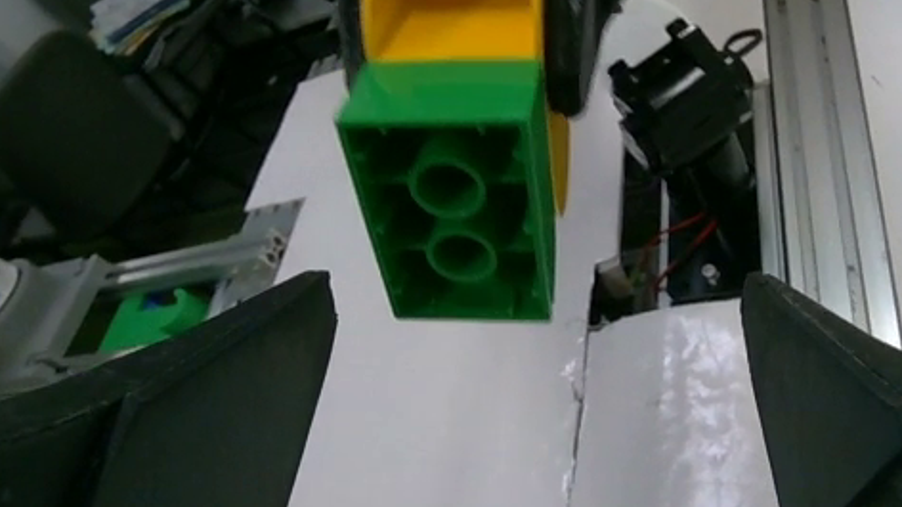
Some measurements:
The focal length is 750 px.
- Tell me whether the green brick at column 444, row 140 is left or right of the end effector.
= left
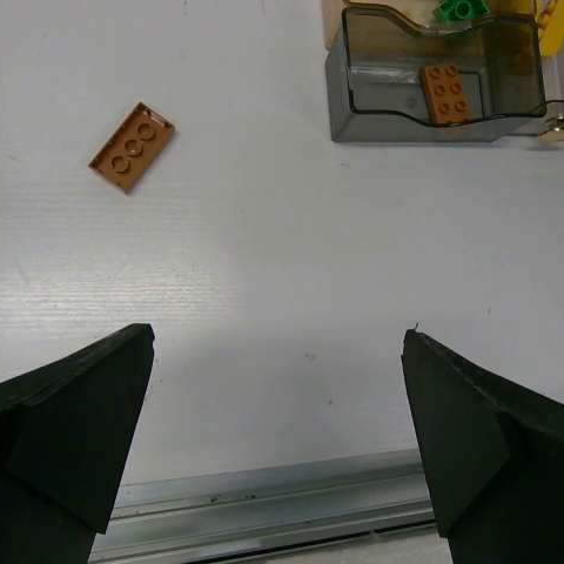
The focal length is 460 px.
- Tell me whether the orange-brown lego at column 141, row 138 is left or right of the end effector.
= left
